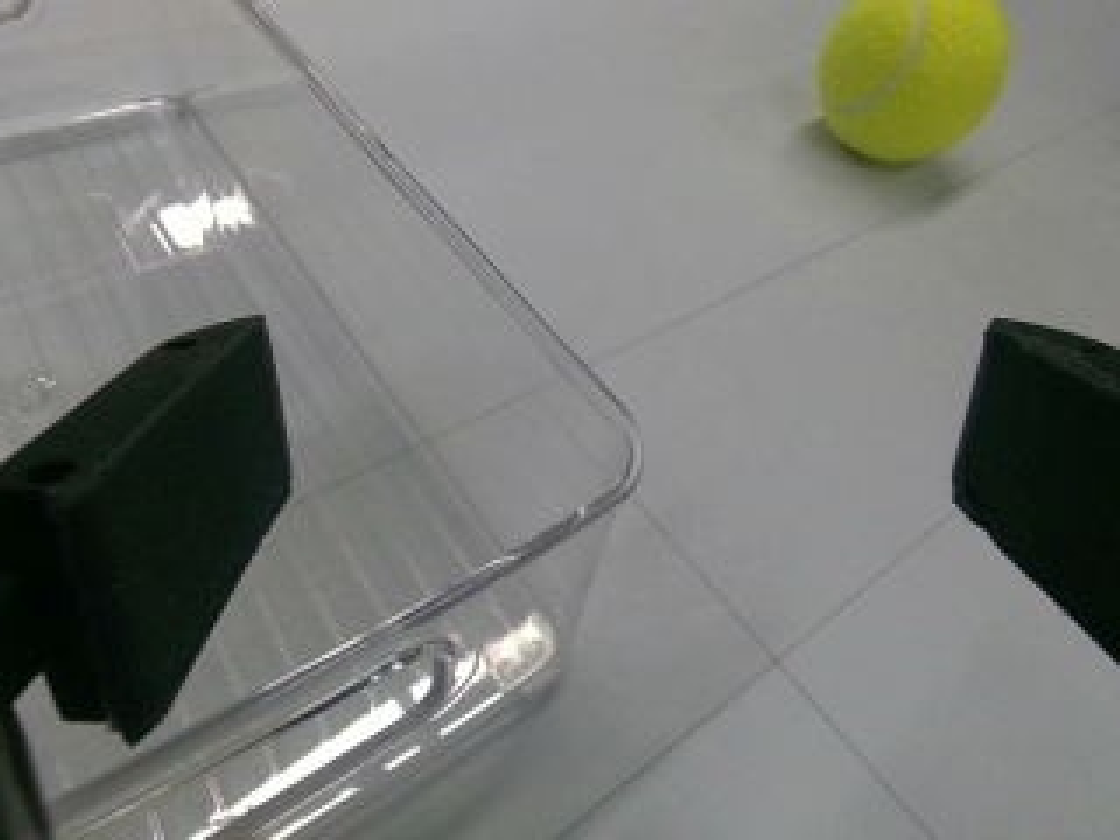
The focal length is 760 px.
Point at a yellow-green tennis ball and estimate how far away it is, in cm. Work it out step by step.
Pixel: (915, 54)
Opposite edges: (820, 80), (1002, 80)
Size in the image = 1002 − 820 = 182 px
True size ≈ 6.2 cm
Distance from the camera = focal length × true size / size in the image = 760 × 6.2 / 182 = 25.9 cm
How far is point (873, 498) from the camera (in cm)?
19.8
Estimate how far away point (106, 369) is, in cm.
19.2
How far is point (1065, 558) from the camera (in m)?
0.078
